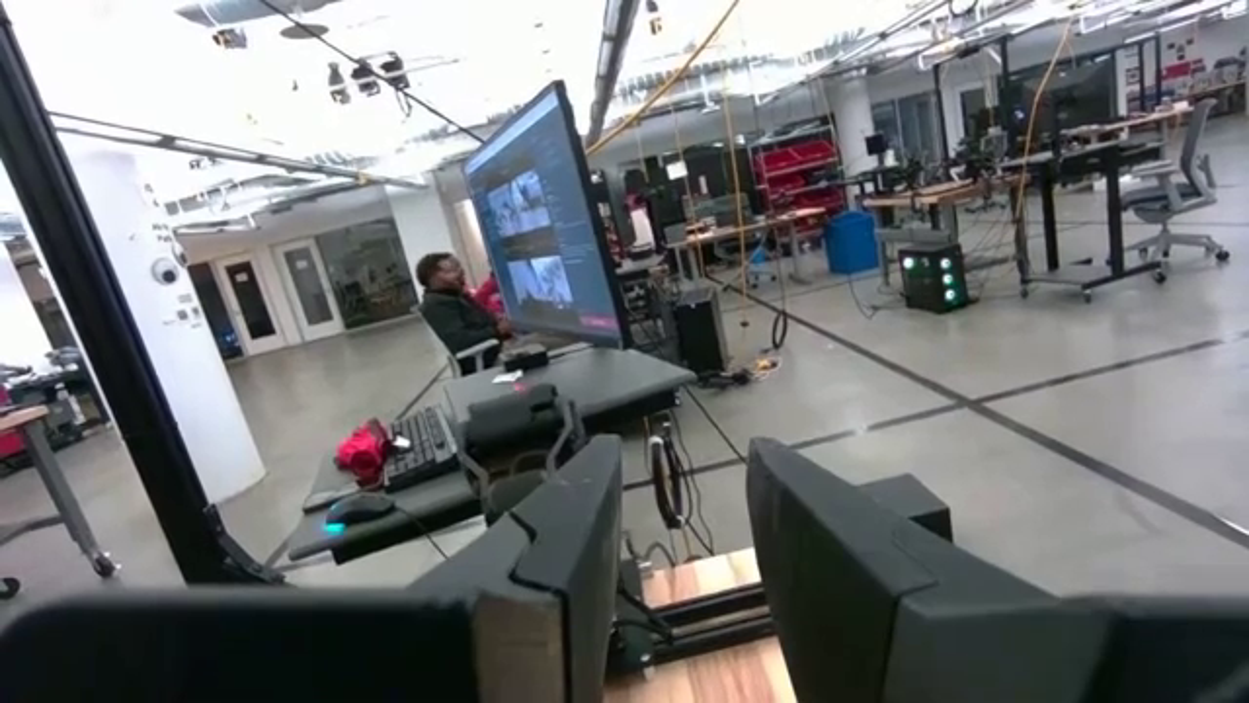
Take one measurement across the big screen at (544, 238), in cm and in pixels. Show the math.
Real span ≈ 42.7 cm
Endpoints: (512, 118), (572, 339)
Apparent span = √((572 - 512)² + (339 - 118)²) = 229 px
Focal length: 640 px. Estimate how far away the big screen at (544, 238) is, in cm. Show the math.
Distance from the camera = focal length · real span / apparent span = 640 · 42.7 / 229 = 119.3 cm
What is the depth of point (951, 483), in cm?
262.1
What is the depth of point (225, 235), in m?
5.155
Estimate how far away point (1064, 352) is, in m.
3.649
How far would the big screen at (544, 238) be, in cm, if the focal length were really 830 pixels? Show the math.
Distance from the camera = focal length · real span / apparent span = 830 · 42.7 / 229 = 154.8 cm
